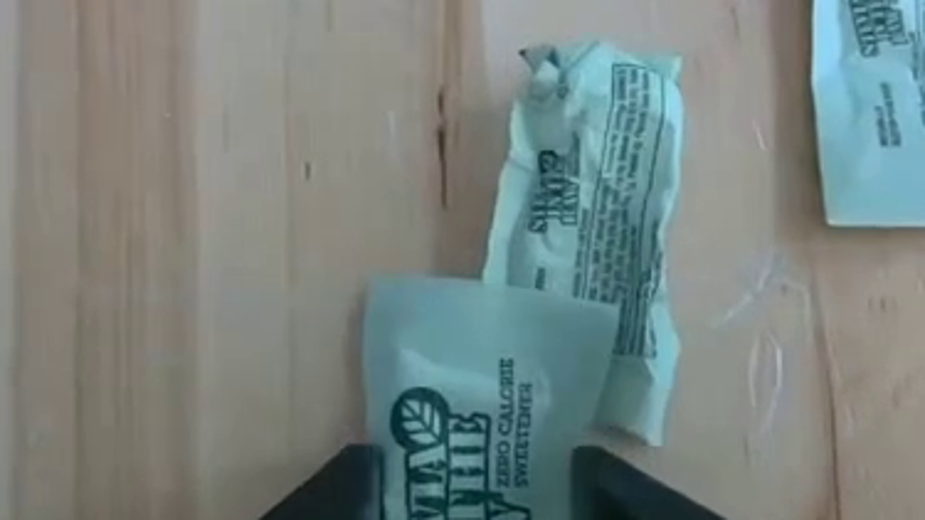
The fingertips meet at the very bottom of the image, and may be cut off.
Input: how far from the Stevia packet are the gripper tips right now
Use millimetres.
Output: Approximately 7 millimeters
